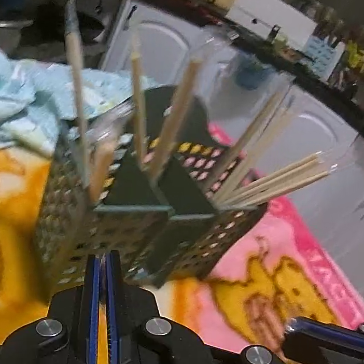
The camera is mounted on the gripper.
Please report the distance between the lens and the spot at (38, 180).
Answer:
About 31.4 cm.
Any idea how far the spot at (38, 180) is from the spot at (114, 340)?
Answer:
About 28.0 cm.
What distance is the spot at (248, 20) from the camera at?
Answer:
About 173.9 cm.
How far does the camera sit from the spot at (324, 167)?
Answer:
About 25.0 cm.
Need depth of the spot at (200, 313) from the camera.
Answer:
About 29.4 cm.
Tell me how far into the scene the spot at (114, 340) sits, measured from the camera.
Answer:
About 7.2 cm.
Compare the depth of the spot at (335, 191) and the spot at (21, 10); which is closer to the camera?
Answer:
The spot at (21, 10).
